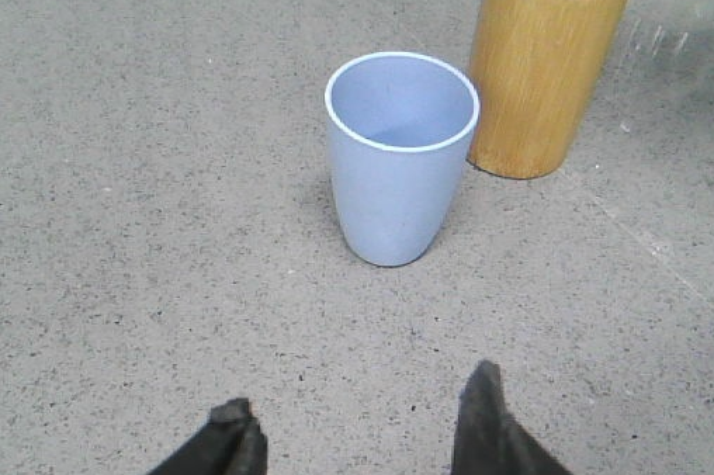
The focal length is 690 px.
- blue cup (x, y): <399, 156>
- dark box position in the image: no dark box visible
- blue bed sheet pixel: not in frame
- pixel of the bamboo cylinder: <540, 79>
